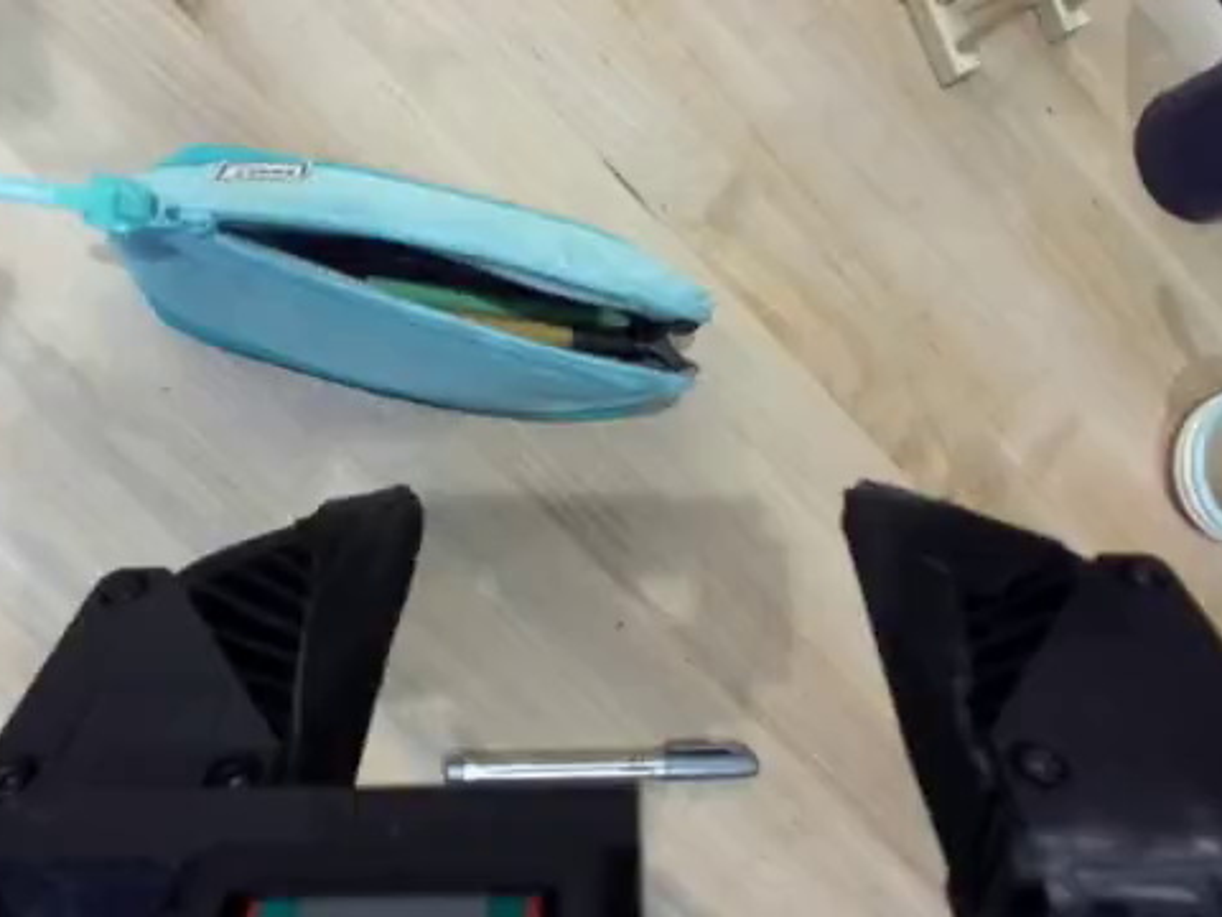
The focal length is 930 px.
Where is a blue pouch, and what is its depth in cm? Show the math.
Position in the image: (355, 240)
Opposite edges: (315, 372), (363, 168)
Size in pixels = √((363 - 315)² + (372 - 168)²) = 210 px
Physical size ≈ 8.5 cm
Depth = focal length · physical size / size in pixels = 930 · 8.5 / 210 = 37.6 cm
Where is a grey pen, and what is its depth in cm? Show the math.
Position in the image: (696, 760)
Opposite edges: (444, 766), (757, 759)
Size in pixels = √((757 - 444)² + (766 - 759)²) = 313 px
Physical size ≈ 14.2 cm
Depth = focal length · physical size / size in pixels = 930 · 14.2 / 313 = 42.2 cm
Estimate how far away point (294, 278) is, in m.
0.318
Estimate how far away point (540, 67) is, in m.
0.428
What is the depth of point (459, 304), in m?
0.375
